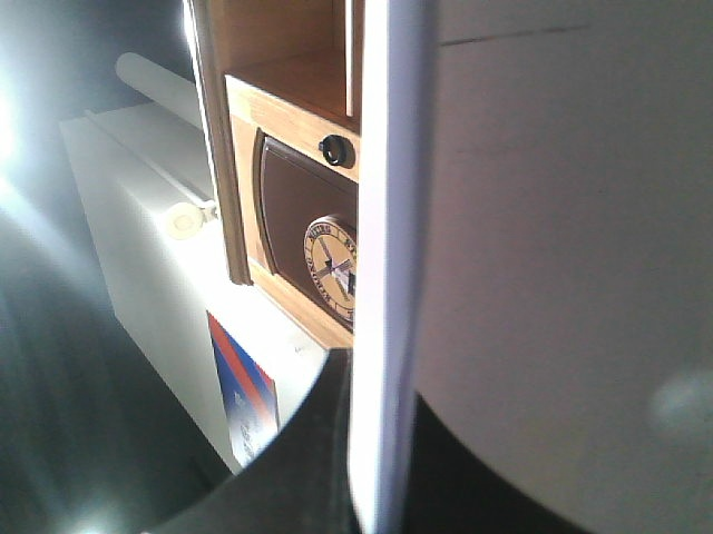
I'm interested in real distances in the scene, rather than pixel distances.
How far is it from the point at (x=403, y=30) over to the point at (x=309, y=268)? 87 cm.
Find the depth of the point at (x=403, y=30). 8 cm.
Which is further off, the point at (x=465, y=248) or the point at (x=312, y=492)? The point at (x=465, y=248).
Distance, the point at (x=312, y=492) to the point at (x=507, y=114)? 29 cm.
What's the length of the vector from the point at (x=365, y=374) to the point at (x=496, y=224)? 25 cm.
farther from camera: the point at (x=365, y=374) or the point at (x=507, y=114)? The point at (x=507, y=114).
